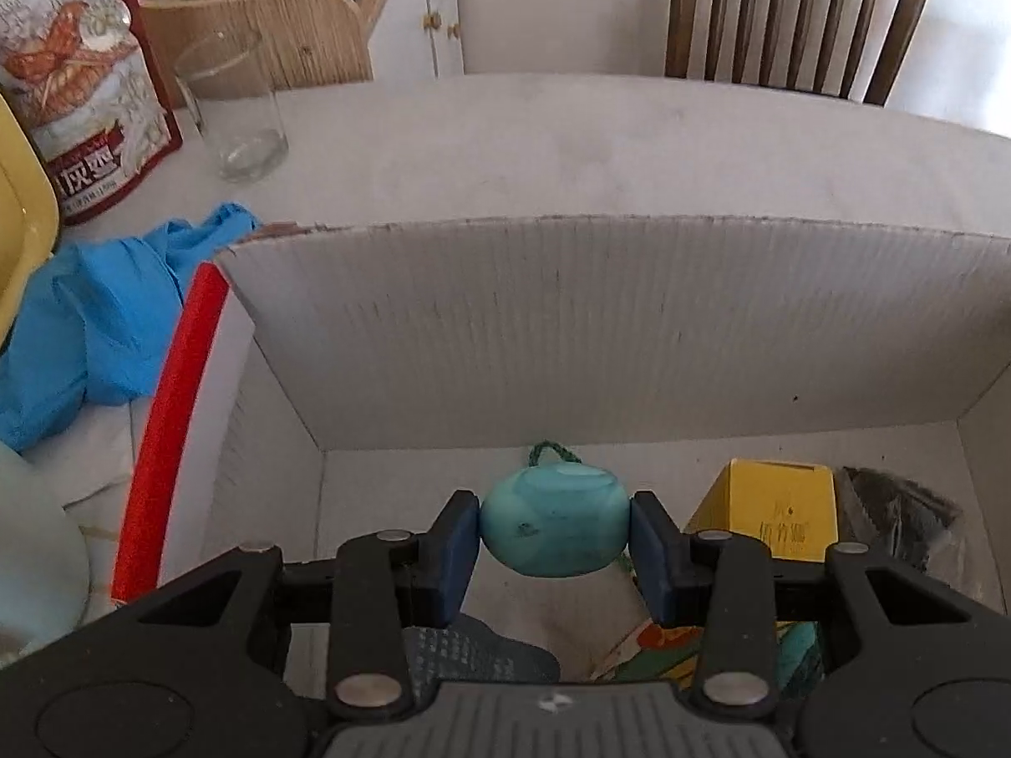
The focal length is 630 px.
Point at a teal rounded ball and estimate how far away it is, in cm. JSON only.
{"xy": [557, 524], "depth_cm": 13.1}
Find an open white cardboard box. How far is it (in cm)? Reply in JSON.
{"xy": [645, 336], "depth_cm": 18.5}
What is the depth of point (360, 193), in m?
0.32
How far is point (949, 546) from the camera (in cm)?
16.9
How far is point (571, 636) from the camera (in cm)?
19.4
